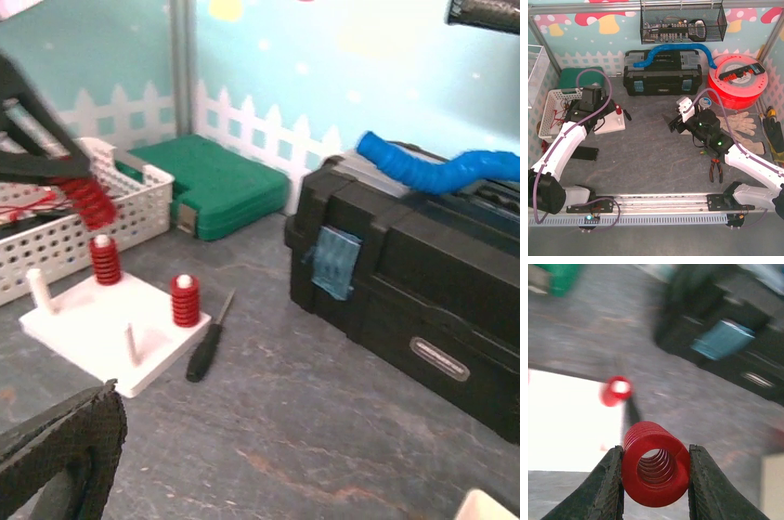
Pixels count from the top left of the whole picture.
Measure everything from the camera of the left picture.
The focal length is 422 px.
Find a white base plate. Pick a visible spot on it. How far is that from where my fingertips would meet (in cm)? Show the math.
Where the fingertips would meet: pixel (311, 403), depth ~ 9.6 cm
White base plate: pixel (94, 324), depth ~ 44.0 cm
Forward = object depth - fingertip depth = 44.0 - 9.6 = 34.4 cm
Right of the fingertips ~ -22.5 cm
Down from the fingertips ~ 3.7 cm
Total distance = sqrt(forward**2 + right**2 + down**2) = sqrt(34.4**2 + (-22.5)**2 + 3.7**2) = 41.3 cm
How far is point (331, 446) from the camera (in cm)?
37.7
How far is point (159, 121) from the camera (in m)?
0.763
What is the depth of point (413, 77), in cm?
52.7
